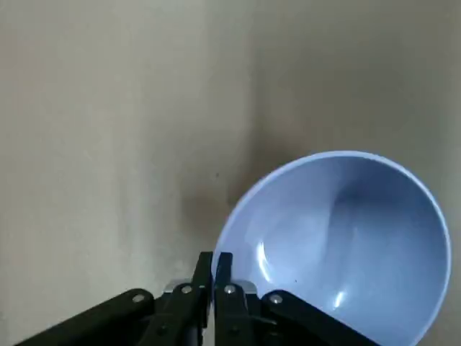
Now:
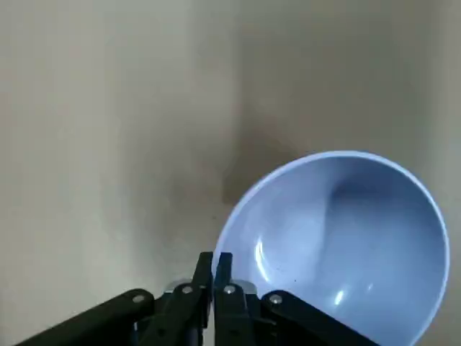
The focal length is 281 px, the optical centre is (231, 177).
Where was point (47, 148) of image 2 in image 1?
[57, 91]
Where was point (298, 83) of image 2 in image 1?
[313, 37]
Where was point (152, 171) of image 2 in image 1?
[161, 120]
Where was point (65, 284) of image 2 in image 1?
[65, 233]
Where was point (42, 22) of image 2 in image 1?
out of view
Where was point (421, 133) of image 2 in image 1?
[437, 94]
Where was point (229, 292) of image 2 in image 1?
on the gripper
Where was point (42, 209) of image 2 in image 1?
[48, 153]
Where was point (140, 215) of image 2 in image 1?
[146, 164]
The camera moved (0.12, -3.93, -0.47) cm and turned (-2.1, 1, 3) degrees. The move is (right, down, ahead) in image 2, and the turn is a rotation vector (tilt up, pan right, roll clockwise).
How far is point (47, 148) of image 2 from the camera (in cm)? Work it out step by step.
In image 1: (57, 91)
Lens distortion: small
Without the rotation = (57, 91) rotated by (2.1, -1, -3) degrees = (43, 88)
Shift in y = 88 - 148 = -60 px
Pixels from centre = 88 - 177 = -89 px
Depth = (focal length · move down - pixels from centre · move ahead) / shift = (281 · (-3.93) - (-89) · (-0.47)) / (-60) = (-1104.33 - 41.83) / (-60) = -1146.16 / (-60) = 19.1 cm
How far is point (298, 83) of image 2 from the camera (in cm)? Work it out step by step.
In image 1: (313, 37)
Lens distortion: small
Without the rotation = (313, 37) rotated by (2.1, -1, -3) degrees = (301, 21)
Shift in y = 21 - 83 = -62 px
Pixels from centre = 21 - 177 = -156 px
Depth = (focal length · move down - pixels from centre · move ahead) / shift = (281 · (-3.93) - (-156) · (-0.47)) / (-62) = (-1104.33 - 73.32) / (-62) = -1177.65 / (-62) = 19.0 cm
